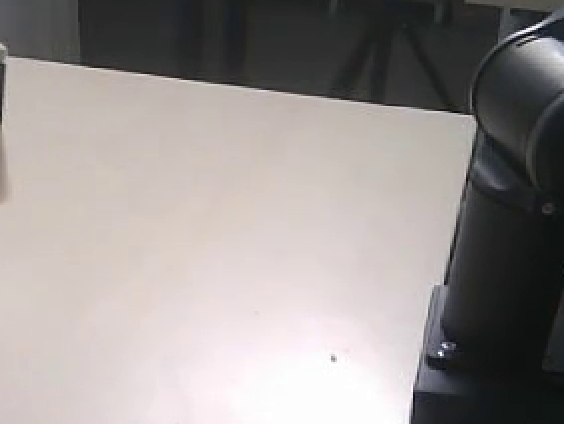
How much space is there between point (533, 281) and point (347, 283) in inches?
6.37

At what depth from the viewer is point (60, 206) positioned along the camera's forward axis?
0.701m

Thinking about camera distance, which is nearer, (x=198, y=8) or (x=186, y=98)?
(x=186, y=98)

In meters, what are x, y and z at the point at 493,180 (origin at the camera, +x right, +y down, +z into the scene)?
(0.099, -0.015, 0.487)

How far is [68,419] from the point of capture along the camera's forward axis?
474 millimetres

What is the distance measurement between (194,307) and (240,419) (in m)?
0.111

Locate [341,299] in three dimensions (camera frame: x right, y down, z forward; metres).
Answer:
(0.036, 0.054, 0.611)

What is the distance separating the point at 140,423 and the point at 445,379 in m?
0.153

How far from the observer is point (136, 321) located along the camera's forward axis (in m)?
0.564

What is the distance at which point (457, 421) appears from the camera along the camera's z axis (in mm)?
481

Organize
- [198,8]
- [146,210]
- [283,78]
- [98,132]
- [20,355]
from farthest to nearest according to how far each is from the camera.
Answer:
[283,78]
[198,8]
[98,132]
[146,210]
[20,355]

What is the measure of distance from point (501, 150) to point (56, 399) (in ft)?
0.822

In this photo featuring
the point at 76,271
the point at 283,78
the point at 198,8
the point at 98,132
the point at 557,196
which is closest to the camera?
the point at 557,196

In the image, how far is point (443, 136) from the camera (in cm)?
90.3

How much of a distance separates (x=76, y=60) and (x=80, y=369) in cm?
127.8

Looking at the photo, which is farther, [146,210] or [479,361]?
[146,210]

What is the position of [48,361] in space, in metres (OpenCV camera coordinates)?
(-0.126, 0.081, 0.519)

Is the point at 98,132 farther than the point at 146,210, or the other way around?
the point at 98,132

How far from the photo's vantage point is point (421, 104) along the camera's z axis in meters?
2.408

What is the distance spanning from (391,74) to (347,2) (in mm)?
2133

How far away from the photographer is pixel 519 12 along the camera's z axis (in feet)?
5.637

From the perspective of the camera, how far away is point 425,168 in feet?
2.714

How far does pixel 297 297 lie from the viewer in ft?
1.998
